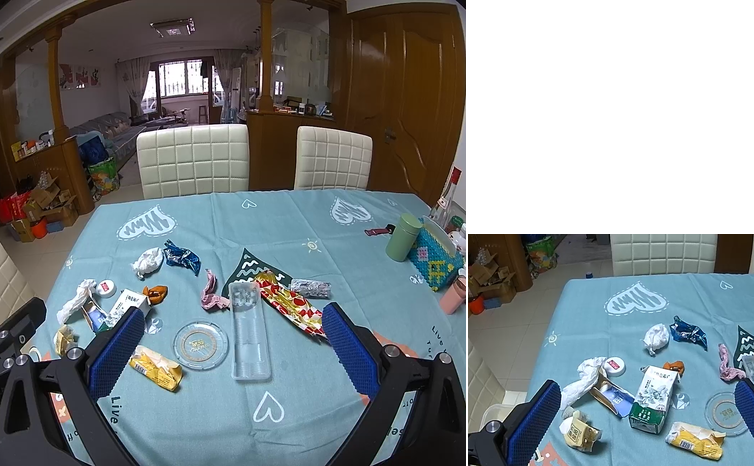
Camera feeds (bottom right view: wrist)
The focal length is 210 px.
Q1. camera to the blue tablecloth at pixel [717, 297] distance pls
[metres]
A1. About 0.523 metres.

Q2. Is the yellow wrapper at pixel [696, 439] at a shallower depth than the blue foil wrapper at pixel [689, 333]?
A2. Yep.

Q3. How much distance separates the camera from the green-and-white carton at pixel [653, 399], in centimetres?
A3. About 31.0 centimetres.

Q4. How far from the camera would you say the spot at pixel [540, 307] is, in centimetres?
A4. About 197.0 centimetres.

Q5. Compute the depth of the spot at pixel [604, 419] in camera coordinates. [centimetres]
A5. About 33.5 centimetres.

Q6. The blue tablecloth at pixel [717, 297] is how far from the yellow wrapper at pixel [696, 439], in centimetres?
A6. About 41.8 centimetres.

